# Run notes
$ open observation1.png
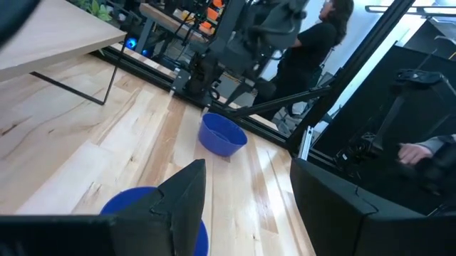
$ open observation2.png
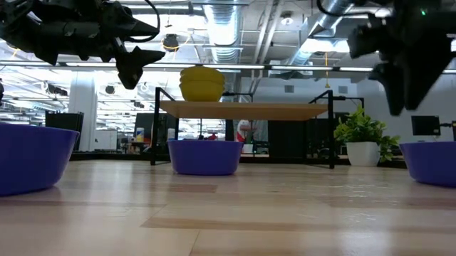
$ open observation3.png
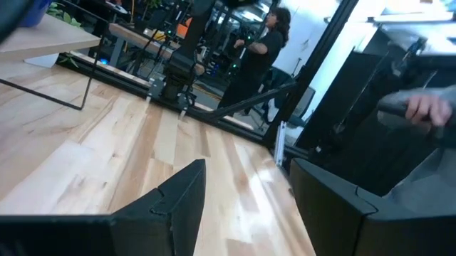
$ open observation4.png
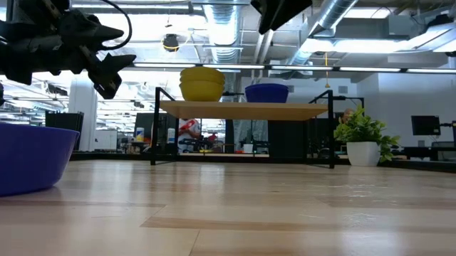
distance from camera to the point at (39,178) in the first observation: 276 mm.
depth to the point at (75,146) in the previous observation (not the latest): 367 mm.
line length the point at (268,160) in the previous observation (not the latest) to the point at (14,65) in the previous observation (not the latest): 681 mm.
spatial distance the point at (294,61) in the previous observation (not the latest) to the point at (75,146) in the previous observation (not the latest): 4124 mm.
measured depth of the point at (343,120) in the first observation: 2957 mm.
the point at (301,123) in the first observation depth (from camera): 756 mm.
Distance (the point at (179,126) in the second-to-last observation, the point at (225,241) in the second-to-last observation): 368 mm.
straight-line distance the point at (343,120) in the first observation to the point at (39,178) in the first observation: 3179 mm.
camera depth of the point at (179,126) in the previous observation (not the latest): 634 mm.
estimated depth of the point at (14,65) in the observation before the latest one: 509 mm.
